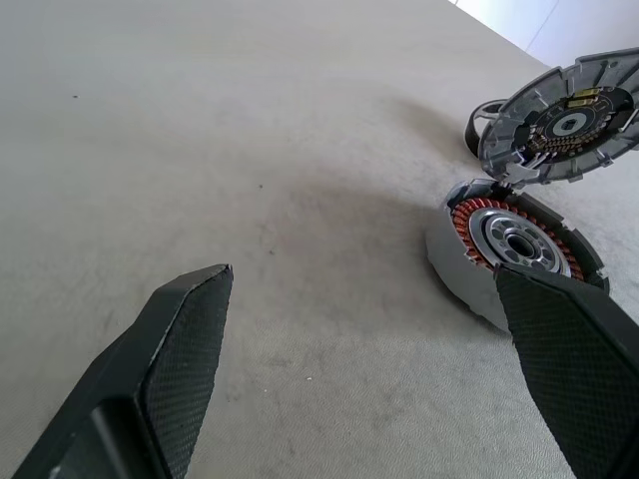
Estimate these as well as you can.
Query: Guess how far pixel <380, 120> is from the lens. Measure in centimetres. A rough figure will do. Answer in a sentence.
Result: From the lens, pixel <380, 120> is about 29 centimetres away.
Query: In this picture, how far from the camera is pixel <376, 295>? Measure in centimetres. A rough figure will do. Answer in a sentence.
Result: The range from the camera to pixel <376, 295> is 17 centimetres.
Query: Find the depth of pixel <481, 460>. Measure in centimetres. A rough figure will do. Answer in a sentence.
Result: Pixel <481, 460> is at a depth of 13 centimetres.
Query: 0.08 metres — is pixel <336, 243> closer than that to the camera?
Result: No.
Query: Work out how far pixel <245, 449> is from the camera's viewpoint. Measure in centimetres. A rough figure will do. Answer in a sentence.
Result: The range from the camera to pixel <245, 449> is 11 centimetres.
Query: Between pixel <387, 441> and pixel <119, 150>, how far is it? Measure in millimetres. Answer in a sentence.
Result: The direct distance between pixel <119, 150> and pixel <387, 441> works out to 167 millimetres.
